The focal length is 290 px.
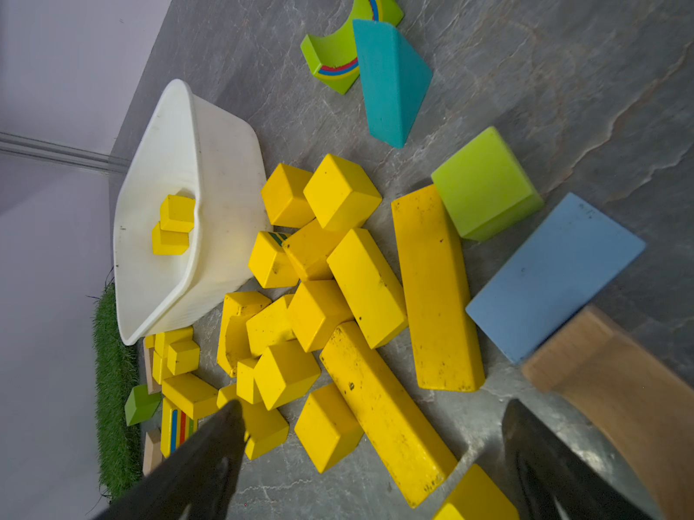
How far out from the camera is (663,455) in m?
0.083

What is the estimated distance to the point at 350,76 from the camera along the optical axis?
0.190 metres

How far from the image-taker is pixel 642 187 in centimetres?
9.7

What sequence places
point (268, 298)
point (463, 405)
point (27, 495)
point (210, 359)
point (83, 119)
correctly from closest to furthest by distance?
point (463, 405) < point (268, 298) < point (210, 359) < point (27, 495) < point (83, 119)

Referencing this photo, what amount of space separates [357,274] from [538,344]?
0.316 feet

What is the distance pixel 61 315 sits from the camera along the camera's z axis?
26.06 inches

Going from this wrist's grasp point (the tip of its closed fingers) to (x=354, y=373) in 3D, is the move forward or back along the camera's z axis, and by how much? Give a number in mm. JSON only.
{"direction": "forward", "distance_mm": 76}

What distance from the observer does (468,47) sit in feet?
0.466

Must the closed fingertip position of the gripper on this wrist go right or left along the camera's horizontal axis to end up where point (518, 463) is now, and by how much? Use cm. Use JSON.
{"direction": "right", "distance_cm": 4.7}

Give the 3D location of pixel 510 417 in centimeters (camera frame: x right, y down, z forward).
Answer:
(5.8, 5.2, 10.1)

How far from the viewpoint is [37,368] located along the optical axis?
0.621m

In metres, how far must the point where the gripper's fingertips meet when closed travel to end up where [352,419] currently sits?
0.084

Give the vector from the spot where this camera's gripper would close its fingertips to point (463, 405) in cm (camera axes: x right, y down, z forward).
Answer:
(5.0, 1.9, 4.7)

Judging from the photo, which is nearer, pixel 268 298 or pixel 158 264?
pixel 268 298

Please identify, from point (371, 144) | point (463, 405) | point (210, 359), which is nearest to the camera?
point (463, 405)

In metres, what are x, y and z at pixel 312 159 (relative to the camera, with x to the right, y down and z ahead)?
(-0.025, -0.073, 0.226)

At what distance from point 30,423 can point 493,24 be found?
35.00 inches

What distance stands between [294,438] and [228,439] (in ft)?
0.530

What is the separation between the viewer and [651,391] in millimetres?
88

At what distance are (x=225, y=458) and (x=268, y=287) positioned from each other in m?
0.133

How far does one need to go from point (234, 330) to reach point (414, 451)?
0.173 metres

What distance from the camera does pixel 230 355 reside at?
0.252m

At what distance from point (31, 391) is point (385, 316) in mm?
788

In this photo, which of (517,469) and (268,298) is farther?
(268,298)

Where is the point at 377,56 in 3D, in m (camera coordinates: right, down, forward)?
(0.015, -0.095, 0.142)

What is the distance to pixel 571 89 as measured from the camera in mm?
112

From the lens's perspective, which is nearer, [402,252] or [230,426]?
[230,426]
